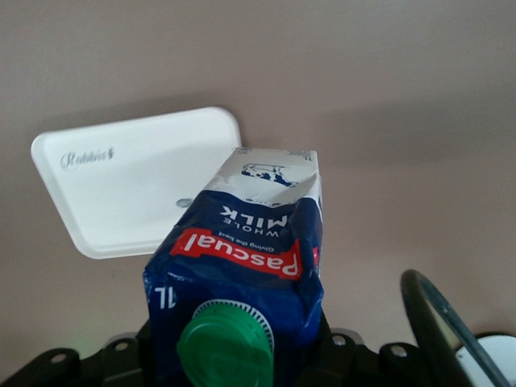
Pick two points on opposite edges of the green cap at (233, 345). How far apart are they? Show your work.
Real span ≈ 3.1 cm
Endpoints: (177, 345), (269, 345)
Apparent span = 269 - 177 = 92 px
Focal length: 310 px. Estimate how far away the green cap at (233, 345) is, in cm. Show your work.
Depth = focal length × real span / apparent span = 310 × 3.1 / 92 = 10.4 cm
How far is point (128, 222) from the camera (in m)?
0.508
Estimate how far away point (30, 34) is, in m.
0.396
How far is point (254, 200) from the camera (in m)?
0.179
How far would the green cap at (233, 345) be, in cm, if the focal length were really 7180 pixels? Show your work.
Depth = focal length × real span / apparent span = 7180 × 3.1 / 92 = 241.9 cm
